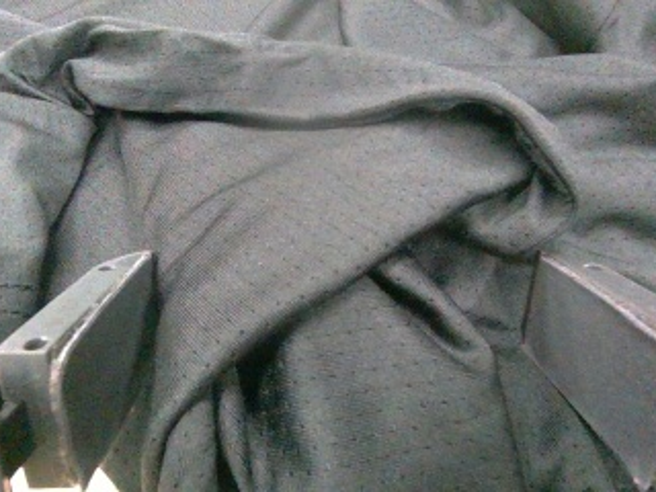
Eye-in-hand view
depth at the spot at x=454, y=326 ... 10.5 centimeters.
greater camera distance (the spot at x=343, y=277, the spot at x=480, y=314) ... The spot at x=480, y=314.
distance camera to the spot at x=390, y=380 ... 9.4 centimeters.
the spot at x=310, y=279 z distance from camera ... 9.9 centimeters.
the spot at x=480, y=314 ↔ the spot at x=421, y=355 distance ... 3.4 centimeters.
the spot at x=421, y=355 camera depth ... 9.7 centimeters.
